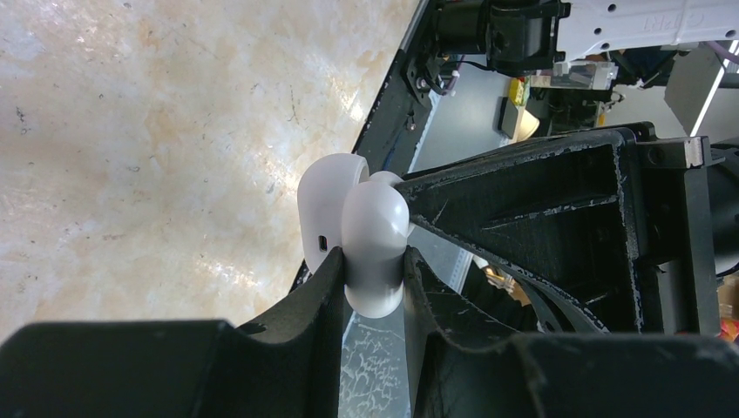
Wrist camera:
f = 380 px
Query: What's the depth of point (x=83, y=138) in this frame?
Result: 7.3 inches.
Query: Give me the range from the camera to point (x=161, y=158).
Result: 8.7 inches.
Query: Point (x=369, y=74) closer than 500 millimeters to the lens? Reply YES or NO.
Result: YES.
